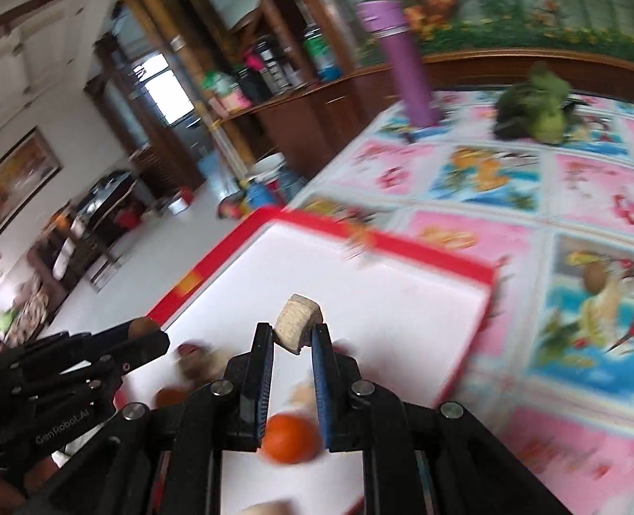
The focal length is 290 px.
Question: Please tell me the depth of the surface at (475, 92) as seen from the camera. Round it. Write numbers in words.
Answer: forty-five centimetres

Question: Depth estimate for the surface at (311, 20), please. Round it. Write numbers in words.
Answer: one hundred sixteen centimetres

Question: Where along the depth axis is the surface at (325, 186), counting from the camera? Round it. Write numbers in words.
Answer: thirty-eight centimetres

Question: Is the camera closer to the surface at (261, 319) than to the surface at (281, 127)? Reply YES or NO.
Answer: YES

